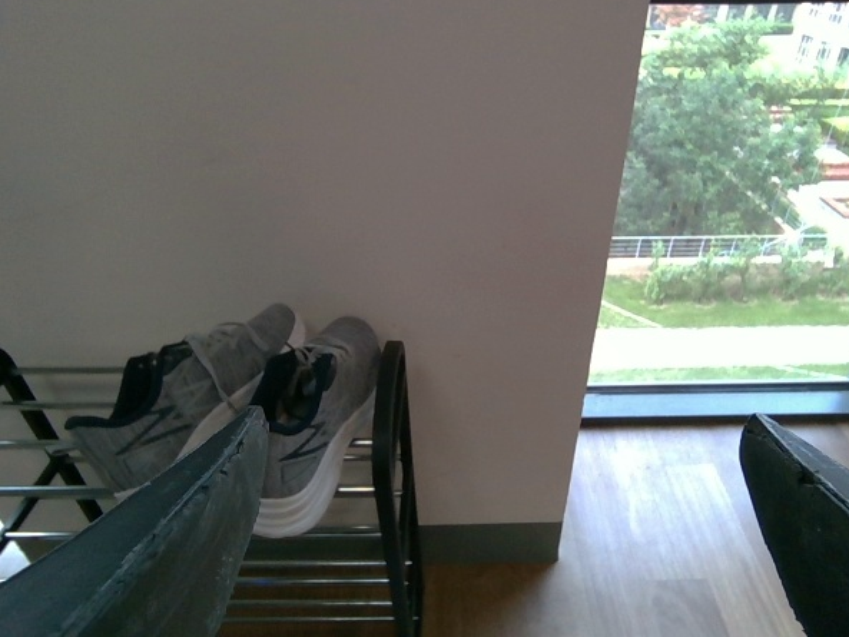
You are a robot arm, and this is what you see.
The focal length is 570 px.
Measured against the claw, the sneakers @ column 172, row 400 lies left.
Along the camera's viewing axis, the sneakers @ column 172, row 400 is 46.0 cm out.
